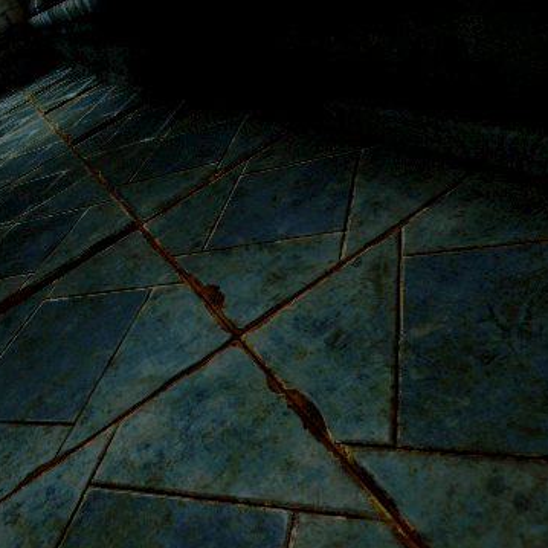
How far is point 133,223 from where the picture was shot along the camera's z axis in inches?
81.5

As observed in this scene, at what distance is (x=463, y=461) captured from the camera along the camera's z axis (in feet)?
3.01

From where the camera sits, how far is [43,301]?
187 centimetres

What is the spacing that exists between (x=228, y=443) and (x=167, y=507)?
0.18 metres

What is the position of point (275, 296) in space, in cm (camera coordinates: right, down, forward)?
(0, 6, 142)

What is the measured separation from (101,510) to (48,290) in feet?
3.68

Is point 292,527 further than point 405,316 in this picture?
No

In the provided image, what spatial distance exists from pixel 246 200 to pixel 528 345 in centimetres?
115

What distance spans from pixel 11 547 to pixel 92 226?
4.65 feet

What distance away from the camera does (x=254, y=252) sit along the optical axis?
1626mm

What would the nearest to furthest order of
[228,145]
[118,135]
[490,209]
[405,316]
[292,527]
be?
[292,527] → [405,316] → [490,209] → [228,145] → [118,135]

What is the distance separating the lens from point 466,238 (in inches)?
52.9

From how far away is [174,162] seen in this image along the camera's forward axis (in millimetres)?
2441

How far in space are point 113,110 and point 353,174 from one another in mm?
2743

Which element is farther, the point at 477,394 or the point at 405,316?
the point at 405,316

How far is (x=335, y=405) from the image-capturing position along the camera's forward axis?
1082 millimetres

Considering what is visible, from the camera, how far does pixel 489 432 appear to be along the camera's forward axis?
3.09ft

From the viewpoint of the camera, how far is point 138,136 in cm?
312

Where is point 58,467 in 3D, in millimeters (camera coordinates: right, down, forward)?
(-547, 487, 1190)

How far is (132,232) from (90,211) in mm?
414

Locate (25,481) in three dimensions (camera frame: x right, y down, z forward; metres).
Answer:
(-0.64, 0.53, 1.19)

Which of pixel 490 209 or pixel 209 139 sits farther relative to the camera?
pixel 209 139

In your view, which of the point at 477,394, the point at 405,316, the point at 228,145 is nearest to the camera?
the point at 477,394
